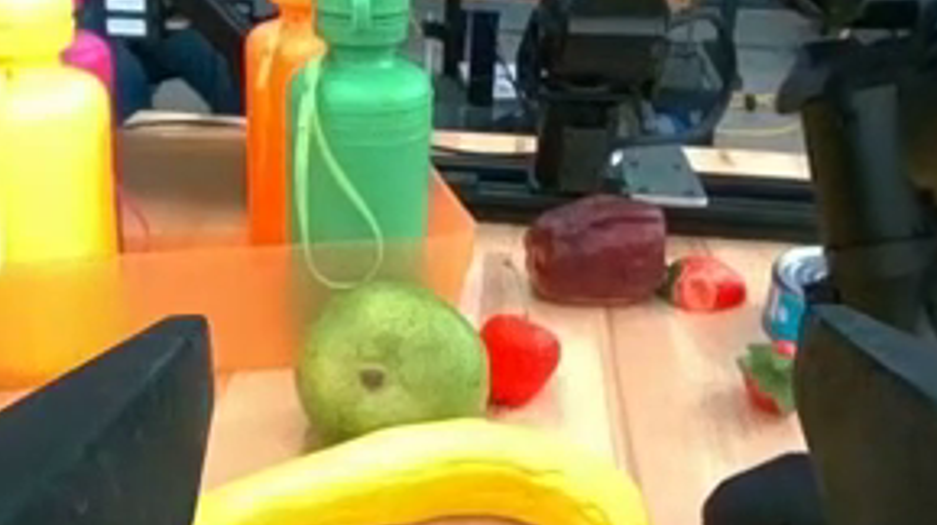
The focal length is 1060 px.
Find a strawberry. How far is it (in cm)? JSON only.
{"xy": [523, 348], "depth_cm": 49.0}
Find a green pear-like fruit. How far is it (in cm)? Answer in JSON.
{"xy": [393, 371], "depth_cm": 42.1}
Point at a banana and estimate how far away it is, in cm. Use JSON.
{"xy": [410, 474], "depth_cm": 39.4}
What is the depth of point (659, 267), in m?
0.58
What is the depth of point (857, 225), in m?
0.31
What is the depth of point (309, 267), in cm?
49.0
